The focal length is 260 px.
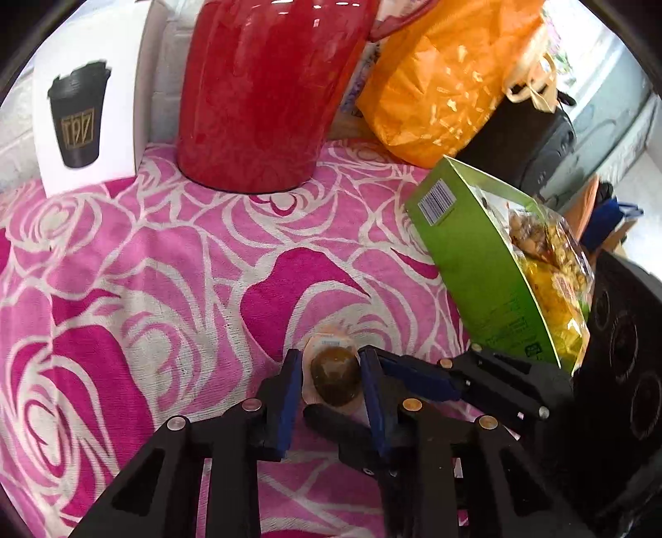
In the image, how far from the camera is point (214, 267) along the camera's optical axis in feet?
0.418

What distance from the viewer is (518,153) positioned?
0.265 metres

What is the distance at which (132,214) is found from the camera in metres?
0.119

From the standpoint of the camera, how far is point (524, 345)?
5.48 inches

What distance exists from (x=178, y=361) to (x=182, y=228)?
0.078m

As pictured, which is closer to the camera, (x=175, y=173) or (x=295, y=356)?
(x=295, y=356)

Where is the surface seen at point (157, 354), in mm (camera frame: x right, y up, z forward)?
(-80, -29, 94)

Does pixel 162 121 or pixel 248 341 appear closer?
pixel 248 341

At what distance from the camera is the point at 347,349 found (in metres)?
0.133

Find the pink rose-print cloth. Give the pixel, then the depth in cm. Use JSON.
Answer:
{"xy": [164, 269], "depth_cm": 11.3}

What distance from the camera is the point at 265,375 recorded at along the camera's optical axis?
11.2 centimetres

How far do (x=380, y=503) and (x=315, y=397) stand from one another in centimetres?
6.9

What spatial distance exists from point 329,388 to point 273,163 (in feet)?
0.519

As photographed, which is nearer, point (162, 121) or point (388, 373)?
point (388, 373)

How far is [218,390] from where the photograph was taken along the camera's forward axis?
0.100 m

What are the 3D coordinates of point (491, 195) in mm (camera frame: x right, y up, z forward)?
(203, 120, 262)

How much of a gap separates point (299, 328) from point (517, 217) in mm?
253

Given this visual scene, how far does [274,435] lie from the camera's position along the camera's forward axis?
2.70 inches
